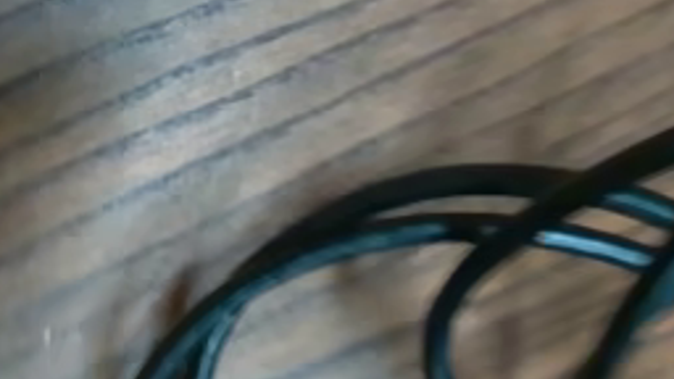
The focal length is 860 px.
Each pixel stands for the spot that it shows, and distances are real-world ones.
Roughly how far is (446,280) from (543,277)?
0.87 inches

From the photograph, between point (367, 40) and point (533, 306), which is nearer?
point (367, 40)

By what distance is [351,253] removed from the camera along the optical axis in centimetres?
14.8

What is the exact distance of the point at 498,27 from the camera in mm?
155

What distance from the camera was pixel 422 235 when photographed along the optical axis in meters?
0.153

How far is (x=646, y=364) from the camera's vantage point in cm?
18.0

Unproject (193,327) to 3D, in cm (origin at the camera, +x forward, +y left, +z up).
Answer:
(13.8, 2.3, -2.2)

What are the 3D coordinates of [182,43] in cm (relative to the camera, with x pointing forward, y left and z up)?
(13.4, 2.3, 2.2)

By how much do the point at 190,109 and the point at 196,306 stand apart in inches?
1.25

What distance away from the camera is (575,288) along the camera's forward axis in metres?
0.170

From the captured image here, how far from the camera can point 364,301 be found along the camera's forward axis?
0.499 feet

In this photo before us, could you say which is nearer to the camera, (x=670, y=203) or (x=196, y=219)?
(x=196, y=219)

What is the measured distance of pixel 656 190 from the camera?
0.564 feet

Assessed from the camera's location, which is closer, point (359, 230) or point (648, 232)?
point (359, 230)

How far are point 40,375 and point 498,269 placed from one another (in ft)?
0.273

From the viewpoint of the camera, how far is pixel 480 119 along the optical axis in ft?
0.512

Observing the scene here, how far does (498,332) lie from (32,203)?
8.8 centimetres

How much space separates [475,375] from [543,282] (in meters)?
0.023

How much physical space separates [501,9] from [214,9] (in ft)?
0.171

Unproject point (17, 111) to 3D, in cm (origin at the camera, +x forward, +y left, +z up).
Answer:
(12.7, 4.6, 1.1)

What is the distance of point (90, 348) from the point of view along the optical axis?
135 mm
